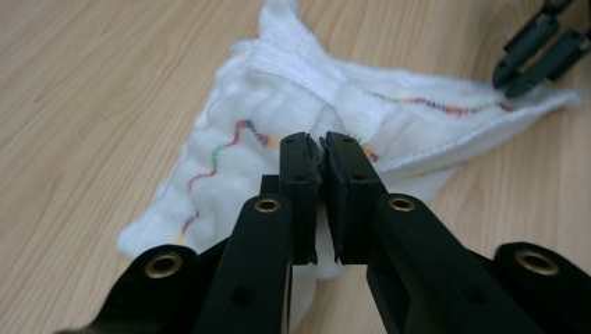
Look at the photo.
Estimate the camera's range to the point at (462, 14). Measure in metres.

Approx. 0.224 metres.

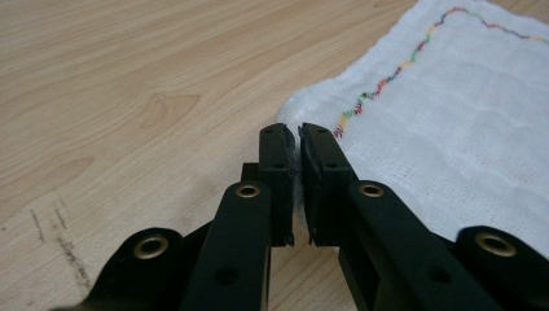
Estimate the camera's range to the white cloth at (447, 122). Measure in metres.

Approx. 0.178 metres.

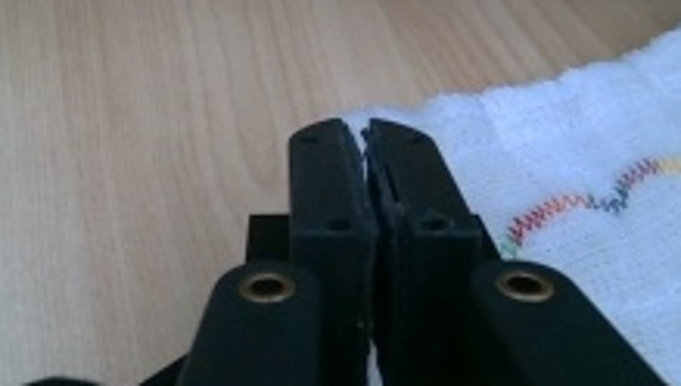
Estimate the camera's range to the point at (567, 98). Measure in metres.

Approx. 0.184 metres.

